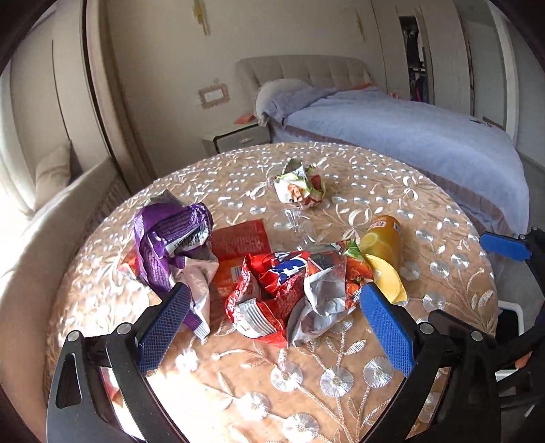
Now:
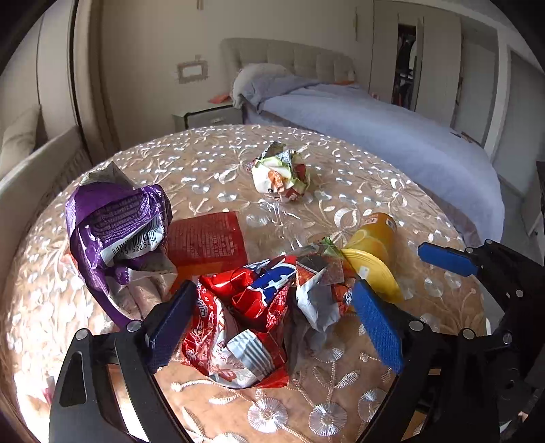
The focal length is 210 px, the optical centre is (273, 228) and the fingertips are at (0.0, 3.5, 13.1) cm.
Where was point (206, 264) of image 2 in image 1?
[240, 257]
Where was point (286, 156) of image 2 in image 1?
[301, 171]
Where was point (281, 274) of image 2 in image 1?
[294, 265]
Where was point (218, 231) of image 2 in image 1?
[248, 234]
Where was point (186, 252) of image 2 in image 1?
[225, 250]
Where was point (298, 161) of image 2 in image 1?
[313, 173]
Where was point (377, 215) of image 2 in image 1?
[386, 218]
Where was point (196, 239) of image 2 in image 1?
[232, 240]
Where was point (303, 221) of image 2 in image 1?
[320, 223]
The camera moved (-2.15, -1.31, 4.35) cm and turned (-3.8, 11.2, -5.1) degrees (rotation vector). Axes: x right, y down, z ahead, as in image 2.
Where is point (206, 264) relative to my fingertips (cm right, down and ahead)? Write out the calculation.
Same point in image 1: (240, 257)
Lens distortion: small
Without the rotation = (240, 257) rotated by (3.8, -11.2, 5.1) degrees = (194, 239)
Parallax in y = 239 − 264 = -25 px
Pixels from centre = 239 − 228 = 11 px
Depth = (focal length × move down − pixels from centre × move ahead) ÷ parallax = (210 × (-1.31) − 11 × 4.35) ÷ (-25) = (-275.1 − 47.85) ÷ (-25) = -322.95 ÷ (-25) = 12.9 cm
Right of the camera ≈ -4.3 cm
Down from the camera ≈ 2.3 cm
Offset = (right, down, depth) − fingertips = (-4.3, 2.3, 12.9) − (0.0, 3.5, 13.1) = (-4.3, -1.2, -0.2) cm
Between the fingers? maybe
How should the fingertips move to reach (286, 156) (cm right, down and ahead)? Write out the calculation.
Same point in image 1: (301, 171)
Lens distortion: small
Without the rotation = (301, 171) rotated by (3.8, -11.2, 5.1) degrees = (266, 157)
Parallax in x = 266 − 286 = -20 px
Pixels from centre = 266 − 273 = -7 px
Depth = (focal length × move right − pixels from centre × move ahead) ÷ parallax = (210 × (-2.15) − (-7) × 4.35) ÷ (-20) = (-451.5 − (-30.45)) ÷ (-20) = -421.05 ÷ (-20) = 21.1 cm
Right of the camera ≈ 1.4 cm
Down from the camera ≈ -7.5 cm
Offset = (right, down, depth) − fingertips = (1.4, -7.5, 21.1) − (0.0, 3.5, 13.1) = (1.4, -11.0, 8.0) cm
Between the fingers? no
